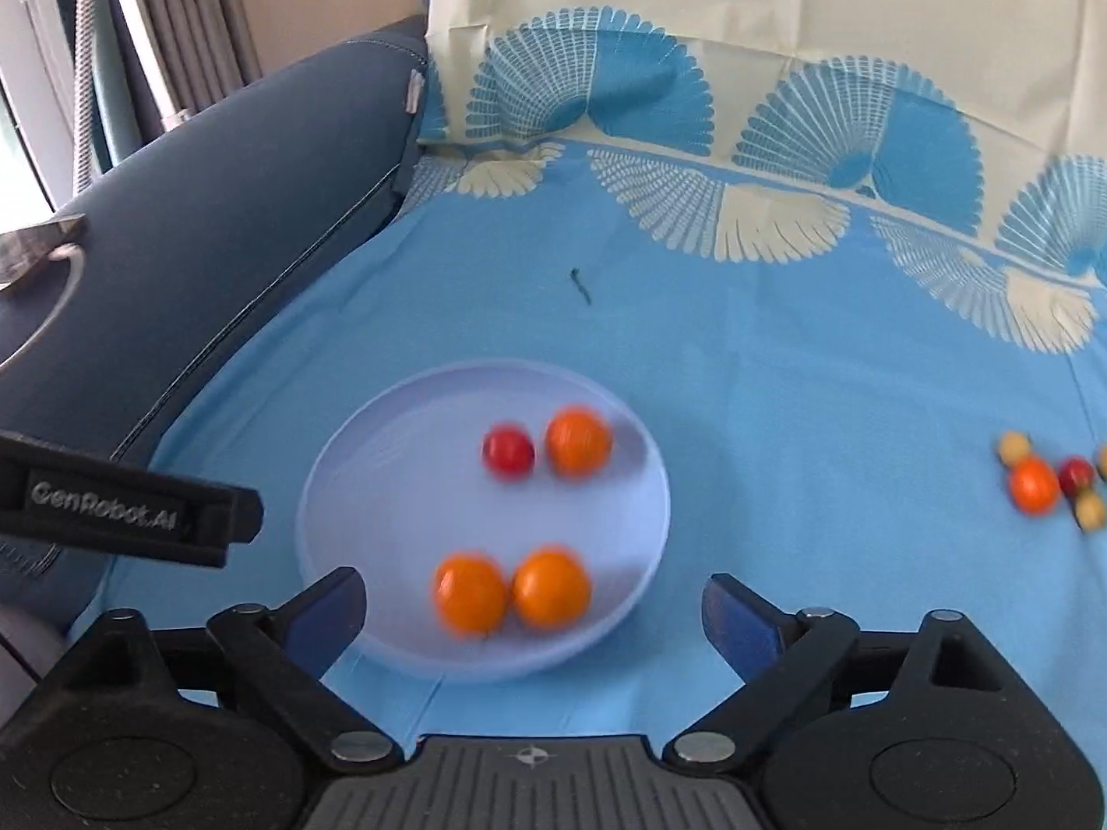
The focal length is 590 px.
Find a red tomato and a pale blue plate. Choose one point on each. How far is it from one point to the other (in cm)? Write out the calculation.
Red tomato: at (508, 450), depth ≈ 31.8 cm
Pale blue plate: at (323, 511), depth ≈ 30.4 cm
Offset across the image ≈ 10.6 cm
Depth offset = 31.8 - 30.4 = 1.4 cm
Distance = √(offset across the image² + depth offset²) = √(10.6² + 1.4²) = 10.7 cm
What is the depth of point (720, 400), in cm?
36.0
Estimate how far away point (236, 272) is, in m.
0.391
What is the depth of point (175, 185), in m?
0.345
